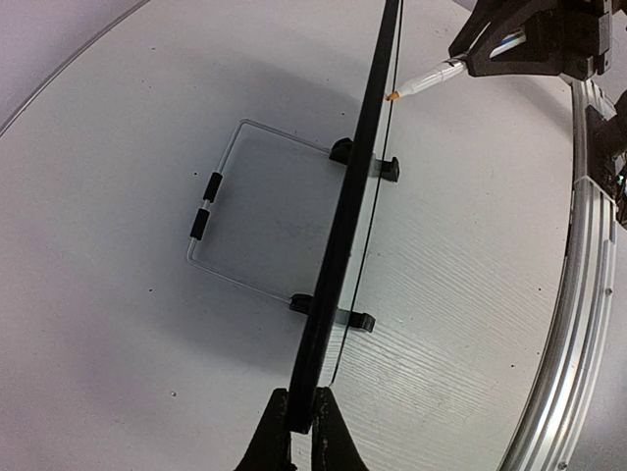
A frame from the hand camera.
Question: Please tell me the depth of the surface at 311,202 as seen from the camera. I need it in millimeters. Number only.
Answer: 320

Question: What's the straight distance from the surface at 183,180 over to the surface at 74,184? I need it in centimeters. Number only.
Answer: 12.5

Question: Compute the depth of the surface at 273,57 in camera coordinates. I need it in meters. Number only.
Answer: 0.375

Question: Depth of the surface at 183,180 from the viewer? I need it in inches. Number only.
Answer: 12.0

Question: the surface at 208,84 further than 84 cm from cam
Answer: no

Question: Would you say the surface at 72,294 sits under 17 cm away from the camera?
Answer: no

